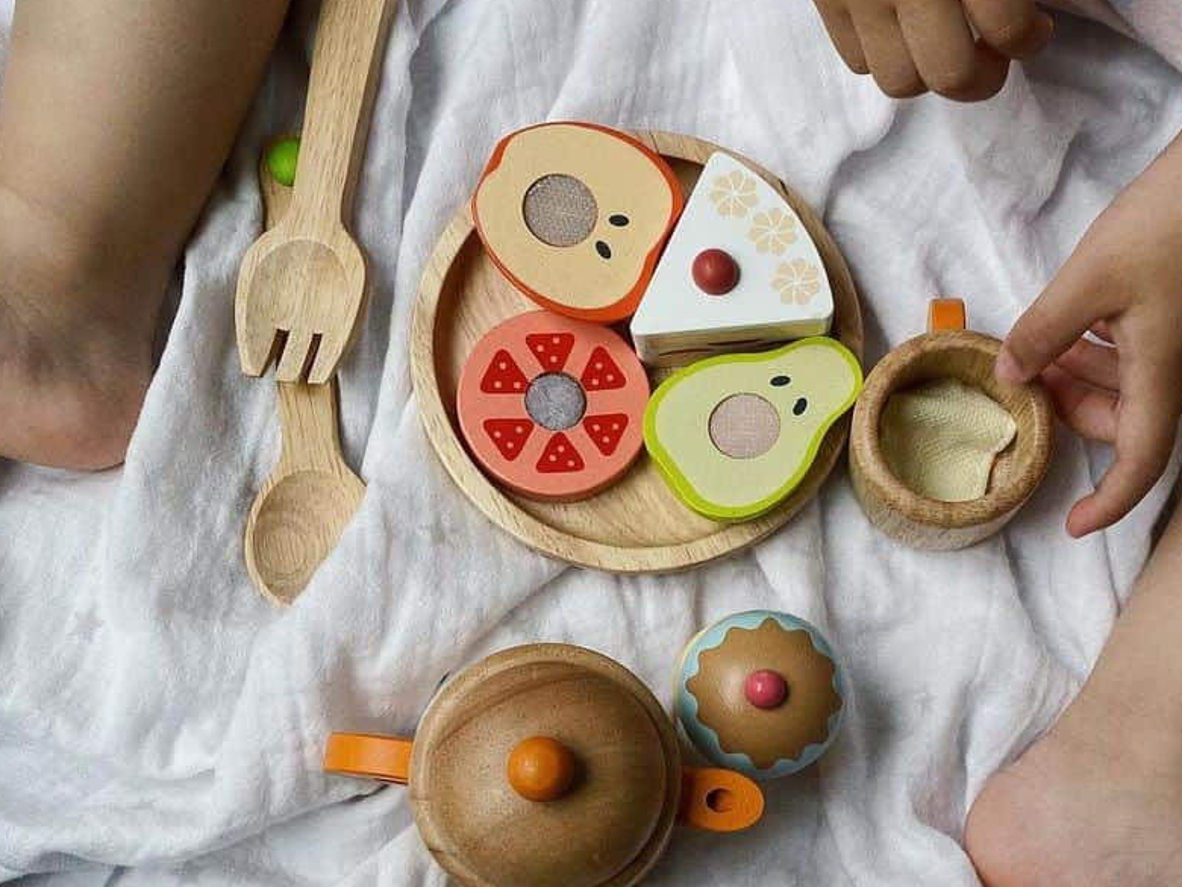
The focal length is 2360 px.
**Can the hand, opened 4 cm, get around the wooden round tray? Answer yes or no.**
no

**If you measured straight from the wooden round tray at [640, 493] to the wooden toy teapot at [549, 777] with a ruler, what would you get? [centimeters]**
10.7

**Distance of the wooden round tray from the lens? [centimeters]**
58.9

